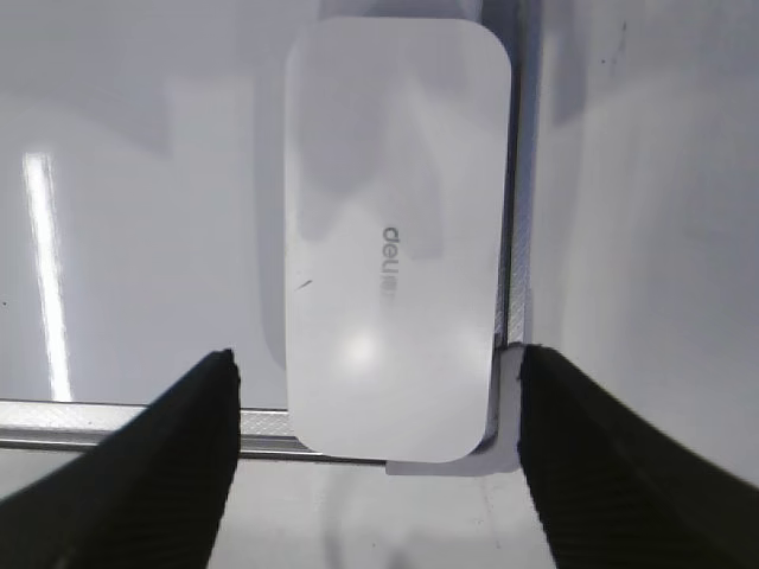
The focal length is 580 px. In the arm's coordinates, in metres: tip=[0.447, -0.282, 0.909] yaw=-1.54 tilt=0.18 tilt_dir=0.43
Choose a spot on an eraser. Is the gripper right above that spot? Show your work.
Eraser: pixel (391, 237)
Where the gripper would land: (385, 309)
Offset right in the picture ≈ 0.002 m
Offset up in the picture ≈ 0.021 m
Picture right, in the arm's axes = (cos(yaw), sin(yaw)) = (cos(-1.54), sin(-1.54)) = (0.031, -1.000)
Picture up, in the arm's axes = (-sin(yaw), cos(yaw)) = (1.000, 0.031)
Move = offset right × picture right + offset up × picture up = 0.002 × (0.031, -1.000) + 0.021 × (1.000, 0.031) = (0.021, -0.001) m
Goal = tip + move = (0.447, -0.282) + (0.021, -0.001) = (0.468, -0.283) m
Length of the move = √(0.021² + (-0.001)²) = 0.021 m
Lined up (within 0.02 m)? 0.021 ≥ 0.02, so no
